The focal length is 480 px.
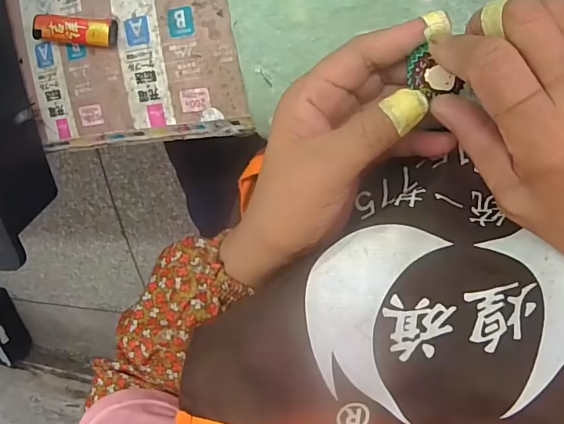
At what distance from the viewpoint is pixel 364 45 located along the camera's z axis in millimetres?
239

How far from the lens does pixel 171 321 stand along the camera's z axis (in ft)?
1.034

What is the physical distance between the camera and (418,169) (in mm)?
289

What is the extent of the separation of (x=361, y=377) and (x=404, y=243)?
0.075 meters

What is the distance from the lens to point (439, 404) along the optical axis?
200 millimetres

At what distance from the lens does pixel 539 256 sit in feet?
0.717

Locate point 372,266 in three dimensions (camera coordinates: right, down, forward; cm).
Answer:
(4.5, 2.8, 24.2)

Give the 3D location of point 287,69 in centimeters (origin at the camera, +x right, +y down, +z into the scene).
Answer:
(0.2, -9.0, 29.9)

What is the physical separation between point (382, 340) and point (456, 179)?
0.107 meters

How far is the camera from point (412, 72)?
0.231 m

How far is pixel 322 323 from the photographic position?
232mm

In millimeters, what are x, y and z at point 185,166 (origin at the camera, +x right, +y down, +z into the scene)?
(-107, -48, 525)

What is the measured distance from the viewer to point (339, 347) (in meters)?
0.230

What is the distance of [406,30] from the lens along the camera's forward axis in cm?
23.1
